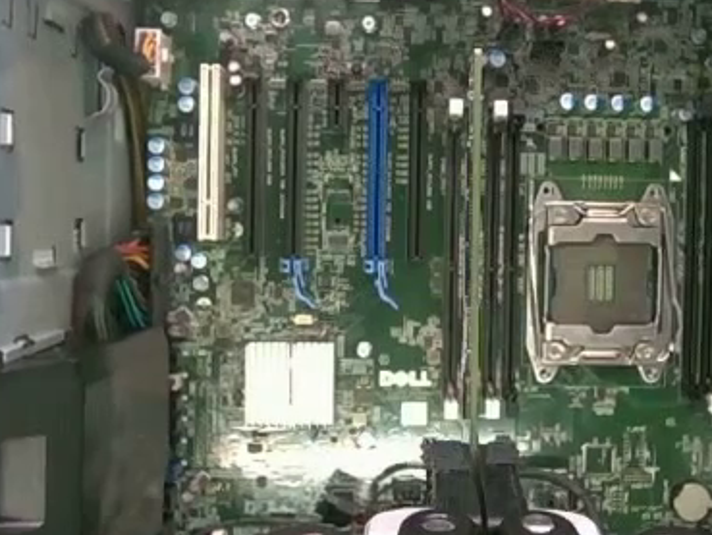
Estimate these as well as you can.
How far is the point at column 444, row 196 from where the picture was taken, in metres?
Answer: 0.384 metres.
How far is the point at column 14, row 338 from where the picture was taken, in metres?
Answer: 0.284 metres.
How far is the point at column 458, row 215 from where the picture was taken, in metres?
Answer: 0.383 metres.
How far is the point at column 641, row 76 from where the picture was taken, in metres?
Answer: 0.375 metres.
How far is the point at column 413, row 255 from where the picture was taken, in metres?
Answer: 0.382 metres.
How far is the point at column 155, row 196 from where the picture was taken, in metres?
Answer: 0.384 metres.
